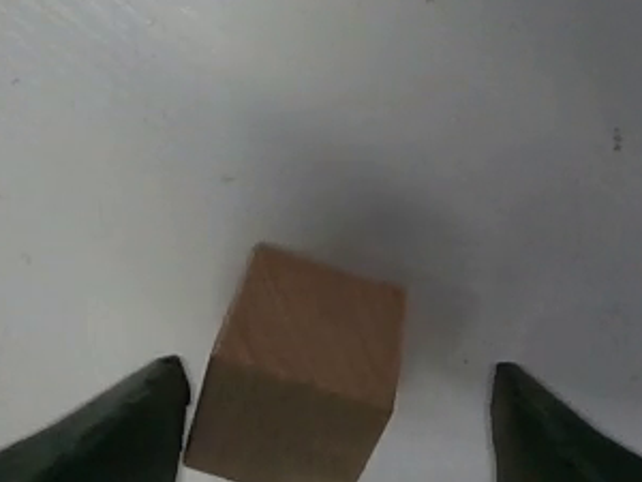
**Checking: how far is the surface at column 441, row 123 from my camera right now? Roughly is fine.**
132 millimetres, roughly.

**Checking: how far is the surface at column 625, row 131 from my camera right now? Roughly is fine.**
127 millimetres, roughly.

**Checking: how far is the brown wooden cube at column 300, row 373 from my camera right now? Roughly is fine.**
131 millimetres, roughly.

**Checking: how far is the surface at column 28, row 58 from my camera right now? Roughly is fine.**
139 millimetres, roughly.

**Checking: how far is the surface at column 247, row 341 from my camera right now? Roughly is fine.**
133 millimetres, roughly.

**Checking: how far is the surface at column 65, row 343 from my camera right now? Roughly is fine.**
178 millimetres, roughly.

